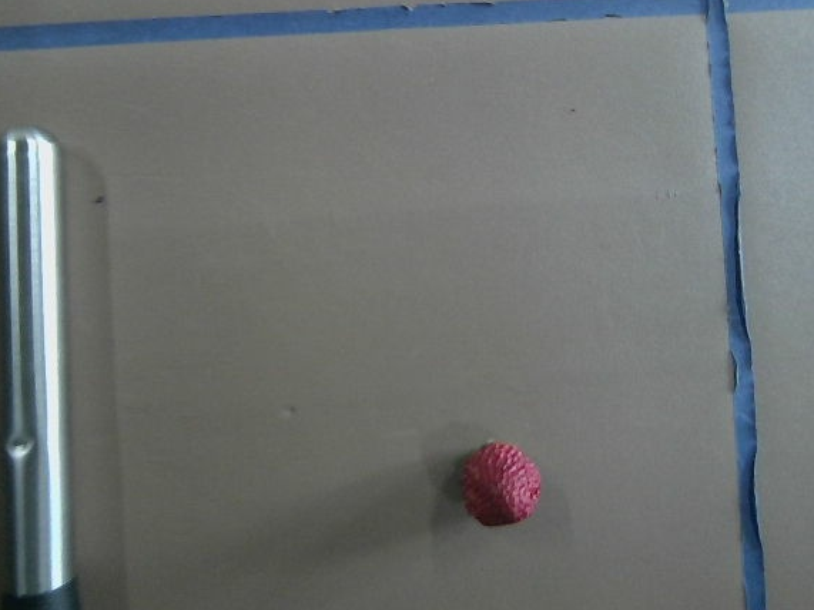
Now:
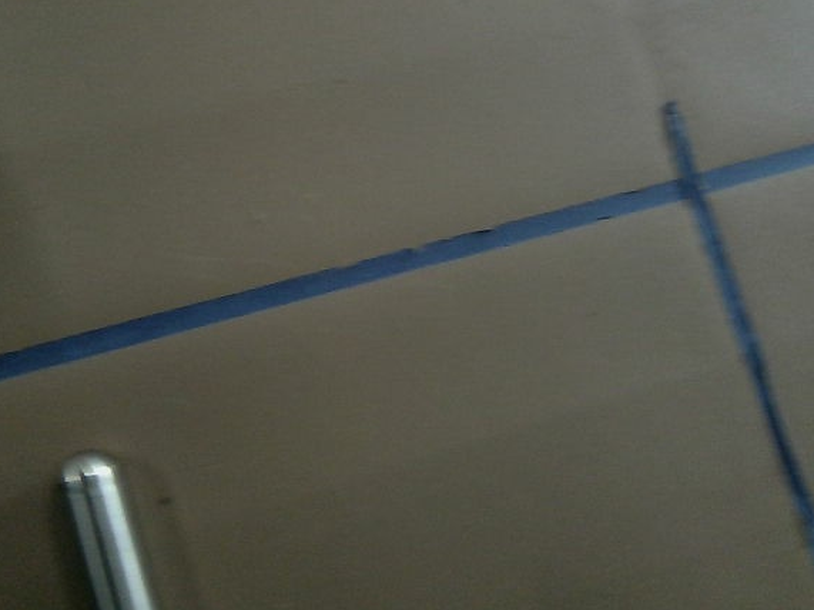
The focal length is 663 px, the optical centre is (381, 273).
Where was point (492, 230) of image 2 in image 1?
[491, 3]
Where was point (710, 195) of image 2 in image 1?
[732, 16]
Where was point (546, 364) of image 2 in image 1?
[519, 152]
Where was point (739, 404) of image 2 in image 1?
[708, 234]
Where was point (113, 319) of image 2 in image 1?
[91, 16]
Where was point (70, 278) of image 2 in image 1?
out of view
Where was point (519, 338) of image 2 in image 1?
[497, 120]
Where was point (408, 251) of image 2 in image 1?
[400, 8]
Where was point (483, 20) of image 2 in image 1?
out of view
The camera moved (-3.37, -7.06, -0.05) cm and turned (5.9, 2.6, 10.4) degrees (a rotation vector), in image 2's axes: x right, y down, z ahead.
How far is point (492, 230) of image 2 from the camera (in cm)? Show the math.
In image 1: (491, 3)
Lens distortion: small
With the camera's turn undone = (491, 3) rotated by (-5.9, -2.6, -10.4) degrees = (415, 68)
Disparity in y = 68 - 230 = -162 px
Pixels from centre = 68 - 273 = -205 px
Depth = (focal length × move down - pixels from centre × move ahead) / disparity = (663 × (-7.06) - (-205) × (-0.05)) / (-162) = (-4680.78 - 10.25) / (-162) = -4691.03 / (-162) = 29.0 cm
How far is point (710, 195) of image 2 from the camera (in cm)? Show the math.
In image 1: (732, 16)
Lens distortion: small
With the camera's turn undone = (732, 16) rotated by (-5.9, -2.6, -10.4) degrees = (640, 44)
Disparity in y = 44 - 195 = -151 px
Pixels from centre = 44 - 273 = -229 px
Depth = (focal length × move down - pixels from centre × move ahead) / disparity = (663 × (-7.06) - (-229) × (-0.05)) / (-151) = (-4680.78 - 11.45) / (-151) = -4692.23 / (-151) = 31.1 cm
